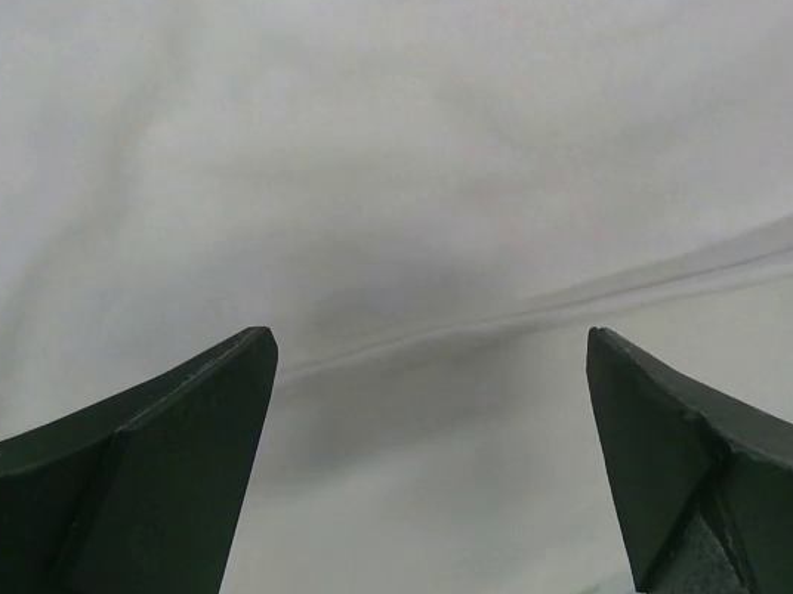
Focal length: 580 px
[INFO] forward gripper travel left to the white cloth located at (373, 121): 7 centimetres.
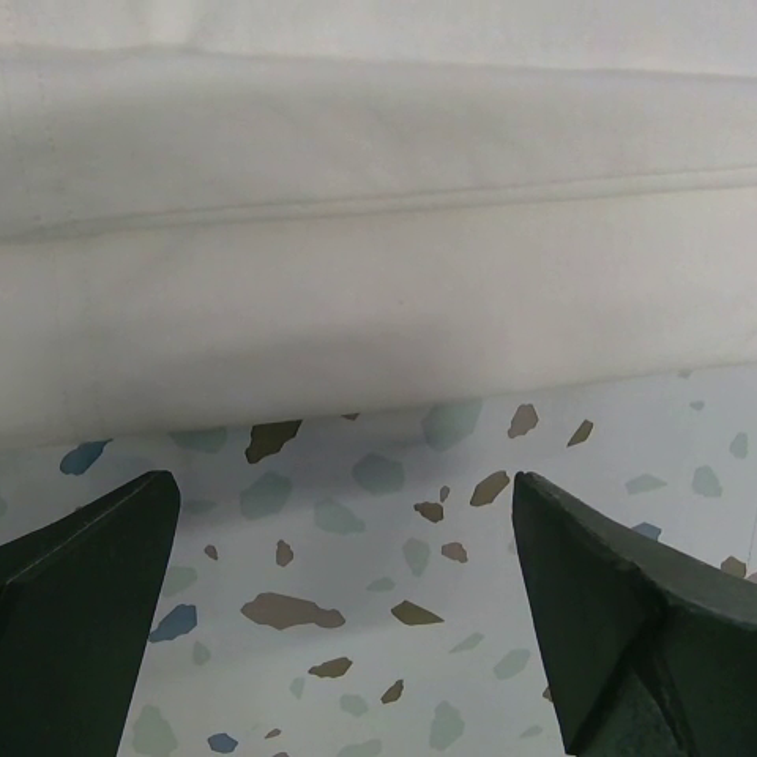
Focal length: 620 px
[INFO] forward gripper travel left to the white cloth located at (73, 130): 5 centimetres.
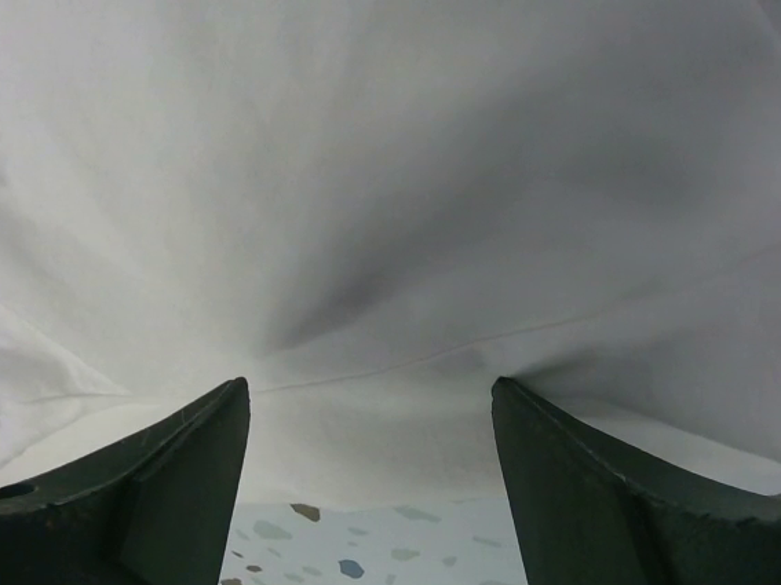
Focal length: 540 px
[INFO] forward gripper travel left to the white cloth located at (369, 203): 2 centimetres.
